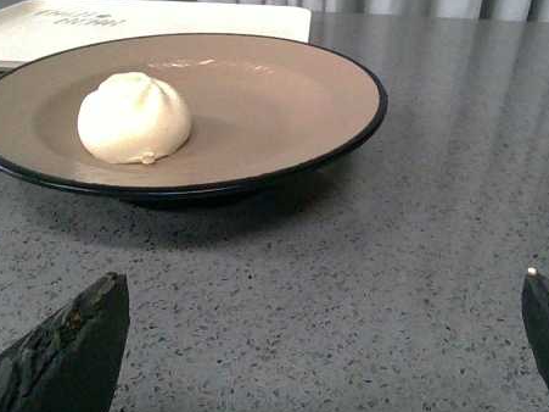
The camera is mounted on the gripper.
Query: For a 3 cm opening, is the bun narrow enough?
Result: no
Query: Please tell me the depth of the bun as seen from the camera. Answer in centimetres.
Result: 23.1 cm
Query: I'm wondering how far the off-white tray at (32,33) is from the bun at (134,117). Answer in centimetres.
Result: 41.6 cm
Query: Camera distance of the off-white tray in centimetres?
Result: 55.8 cm
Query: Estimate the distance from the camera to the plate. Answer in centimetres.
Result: 31.8 cm
